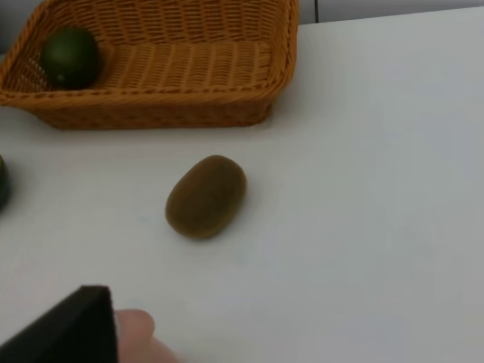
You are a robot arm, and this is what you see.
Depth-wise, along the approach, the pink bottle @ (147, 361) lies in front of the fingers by 18.0 centimeters.
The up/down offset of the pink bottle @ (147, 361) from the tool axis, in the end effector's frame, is 17.4 centimeters down.
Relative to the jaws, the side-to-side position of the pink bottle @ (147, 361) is 8.8 centimeters to the left.
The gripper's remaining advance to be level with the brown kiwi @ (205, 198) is 31.2 centimeters.
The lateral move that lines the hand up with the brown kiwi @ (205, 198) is 6.4 centimeters to the left.
